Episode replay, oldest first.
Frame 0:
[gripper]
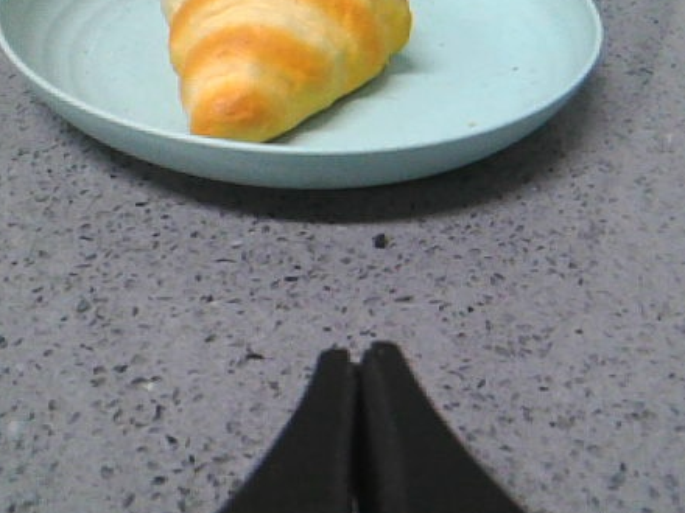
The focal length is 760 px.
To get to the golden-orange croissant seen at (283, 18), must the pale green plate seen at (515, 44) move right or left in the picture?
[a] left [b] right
a
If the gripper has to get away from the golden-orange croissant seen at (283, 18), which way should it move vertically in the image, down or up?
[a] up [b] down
b
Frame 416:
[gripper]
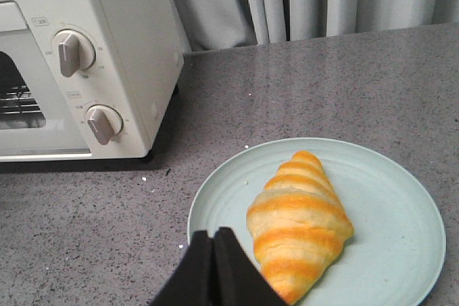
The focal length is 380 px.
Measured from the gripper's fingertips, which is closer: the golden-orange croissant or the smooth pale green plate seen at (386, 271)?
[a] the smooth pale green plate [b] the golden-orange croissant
b
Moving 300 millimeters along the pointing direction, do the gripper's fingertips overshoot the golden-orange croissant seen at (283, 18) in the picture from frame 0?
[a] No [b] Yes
b
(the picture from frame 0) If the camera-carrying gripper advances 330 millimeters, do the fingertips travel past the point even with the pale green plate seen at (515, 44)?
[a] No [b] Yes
b
